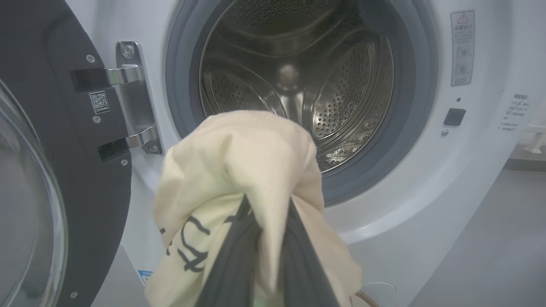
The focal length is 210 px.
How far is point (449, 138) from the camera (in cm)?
27.8
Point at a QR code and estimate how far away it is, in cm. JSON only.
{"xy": [97, 96], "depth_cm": 20.0}
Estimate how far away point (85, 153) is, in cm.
19.9
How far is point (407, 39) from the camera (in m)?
0.225
